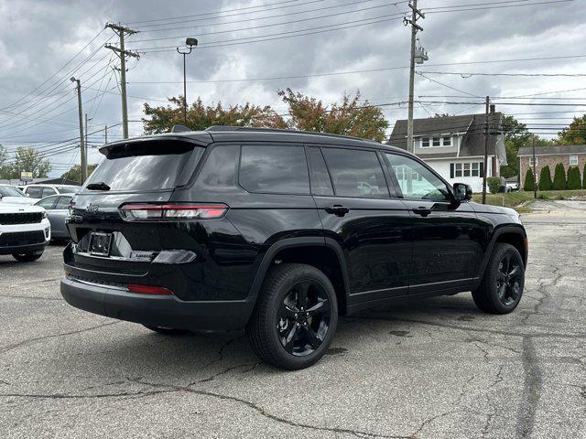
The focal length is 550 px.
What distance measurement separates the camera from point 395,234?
15.7 feet

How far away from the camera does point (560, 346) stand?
475 centimetres

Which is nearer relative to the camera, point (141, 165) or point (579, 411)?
point (579, 411)

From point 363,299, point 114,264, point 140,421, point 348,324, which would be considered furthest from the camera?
point 348,324

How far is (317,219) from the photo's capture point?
4230 millimetres

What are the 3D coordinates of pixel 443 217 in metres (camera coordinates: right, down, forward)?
(1.46, -0.02, 5.30)

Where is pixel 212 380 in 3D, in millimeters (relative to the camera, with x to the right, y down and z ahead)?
(-578, 1167, 3943)

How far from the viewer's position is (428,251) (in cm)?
510

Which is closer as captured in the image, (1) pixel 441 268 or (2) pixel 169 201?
(2) pixel 169 201

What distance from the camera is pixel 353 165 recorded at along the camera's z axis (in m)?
4.81

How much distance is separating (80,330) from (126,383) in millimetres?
1792

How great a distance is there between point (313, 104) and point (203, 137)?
102ft

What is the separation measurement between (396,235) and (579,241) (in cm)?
1232

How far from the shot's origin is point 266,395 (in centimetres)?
364

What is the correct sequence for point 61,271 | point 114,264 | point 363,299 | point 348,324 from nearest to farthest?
point 114,264 < point 363,299 < point 348,324 < point 61,271

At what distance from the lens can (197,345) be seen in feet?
16.1

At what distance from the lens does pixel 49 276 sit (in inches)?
360

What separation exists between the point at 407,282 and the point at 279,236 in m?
1.57

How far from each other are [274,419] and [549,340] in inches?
116

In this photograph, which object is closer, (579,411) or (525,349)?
(579,411)

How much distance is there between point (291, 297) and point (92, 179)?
6.24 ft

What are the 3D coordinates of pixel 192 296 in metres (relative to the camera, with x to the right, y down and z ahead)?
(-0.67, 0.52, 3.67)

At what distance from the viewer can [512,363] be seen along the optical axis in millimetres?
4266
